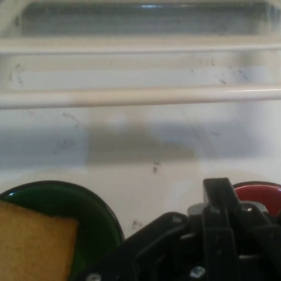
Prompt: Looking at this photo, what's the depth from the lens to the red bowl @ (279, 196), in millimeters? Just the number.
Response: 370

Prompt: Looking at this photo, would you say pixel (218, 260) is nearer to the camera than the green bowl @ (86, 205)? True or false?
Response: True

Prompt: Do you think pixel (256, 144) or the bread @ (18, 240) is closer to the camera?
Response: bread @ (18, 240)

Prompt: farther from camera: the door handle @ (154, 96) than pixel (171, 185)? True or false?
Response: False

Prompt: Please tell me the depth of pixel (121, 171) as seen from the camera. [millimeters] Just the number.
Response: 426

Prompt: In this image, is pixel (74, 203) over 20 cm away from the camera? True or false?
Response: True

